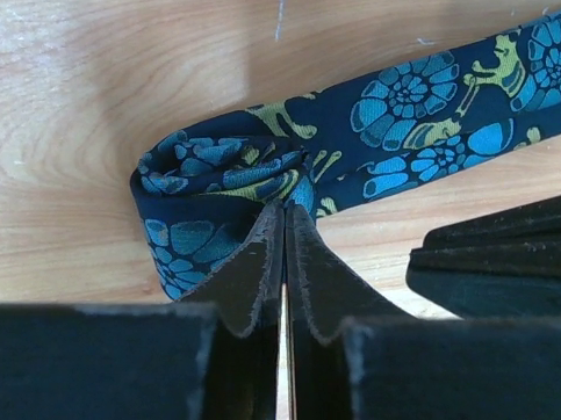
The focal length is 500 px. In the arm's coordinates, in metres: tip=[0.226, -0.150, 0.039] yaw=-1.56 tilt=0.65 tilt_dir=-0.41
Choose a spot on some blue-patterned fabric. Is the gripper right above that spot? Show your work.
Blue-patterned fabric: pixel (326, 150)
Where the gripper would land: (258, 178)
Gap right in the picture ≈ 0.020 m
Gap up in the picture ≈ 0.013 m
Picture right, in the arm's axes = (cos(yaw), sin(yaw)) = (cos(-1.56), sin(-1.56)) = (0.011, -1.000)
Picture up, in the arm's axes = (-sin(yaw), cos(yaw)) = (1.000, 0.011)
Move = gap right × picture right + gap up × picture up = 0.020 × (0.011, -1.000) + 0.013 × (1.000, 0.011) = (0.013, -0.020) m
Goal = tip + move = (0.226, -0.150) + (0.013, -0.020) = (0.239, -0.170) m
Length of the move = √(0.013² + (-0.020)²) = 0.024 m
Lined up (within 0.02 m)? 0.024 ≥ 0.02, so no
